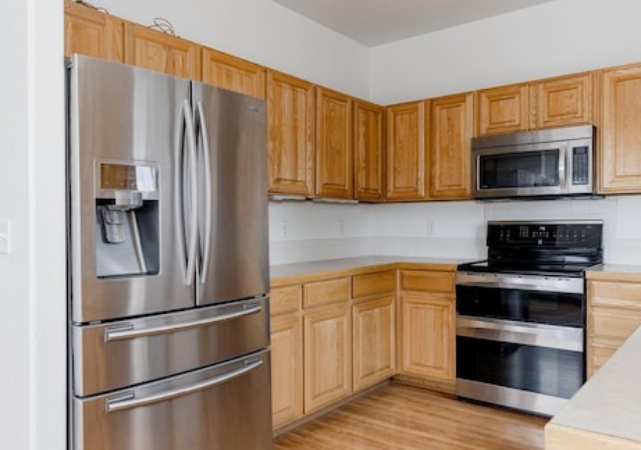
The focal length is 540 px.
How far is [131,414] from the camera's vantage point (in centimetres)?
182

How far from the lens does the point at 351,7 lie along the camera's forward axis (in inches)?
151

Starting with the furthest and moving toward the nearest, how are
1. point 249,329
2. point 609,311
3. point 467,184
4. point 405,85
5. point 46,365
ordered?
point 405,85
point 467,184
point 609,311
point 249,329
point 46,365

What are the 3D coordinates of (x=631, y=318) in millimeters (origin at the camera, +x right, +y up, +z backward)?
(1662, -502, -2856)

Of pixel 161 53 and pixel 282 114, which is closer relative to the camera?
pixel 161 53

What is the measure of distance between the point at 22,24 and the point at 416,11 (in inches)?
113

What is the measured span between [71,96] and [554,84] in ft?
9.30

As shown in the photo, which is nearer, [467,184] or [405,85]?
[467,184]

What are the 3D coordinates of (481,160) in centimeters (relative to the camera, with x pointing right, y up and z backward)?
(107, 43, -360)

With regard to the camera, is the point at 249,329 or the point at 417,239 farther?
the point at 417,239

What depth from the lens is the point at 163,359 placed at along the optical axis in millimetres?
1921

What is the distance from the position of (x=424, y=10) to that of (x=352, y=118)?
93 cm

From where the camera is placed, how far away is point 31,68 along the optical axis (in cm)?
169

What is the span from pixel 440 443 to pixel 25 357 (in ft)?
6.66

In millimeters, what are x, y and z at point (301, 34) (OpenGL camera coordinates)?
(-142, 1397, -4006)

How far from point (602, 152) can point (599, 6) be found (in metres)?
1.06

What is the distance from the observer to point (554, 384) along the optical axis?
3.09 meters

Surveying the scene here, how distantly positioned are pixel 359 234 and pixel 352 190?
29.5 inches

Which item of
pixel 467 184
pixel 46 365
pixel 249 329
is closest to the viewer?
pixel 46 365

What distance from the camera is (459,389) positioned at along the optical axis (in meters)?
3.42

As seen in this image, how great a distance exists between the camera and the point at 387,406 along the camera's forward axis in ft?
11.1

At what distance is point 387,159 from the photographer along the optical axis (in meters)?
4.13

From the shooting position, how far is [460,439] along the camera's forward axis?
2.83 meters
